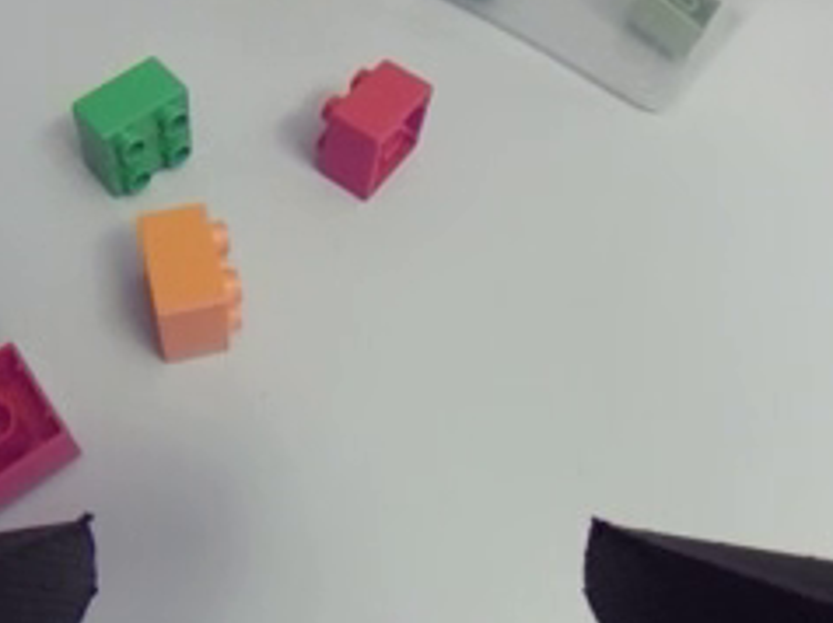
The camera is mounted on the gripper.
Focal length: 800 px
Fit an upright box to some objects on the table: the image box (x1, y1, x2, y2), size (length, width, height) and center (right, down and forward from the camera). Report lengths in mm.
- orange toy block: [136, 203, 242, 360]; [33, 24, 31]; [-63, -6, 216] mm
- red toy block: [315, 60, 430, 200]; [34, 24, 31]; [-14, -57, 253] mm

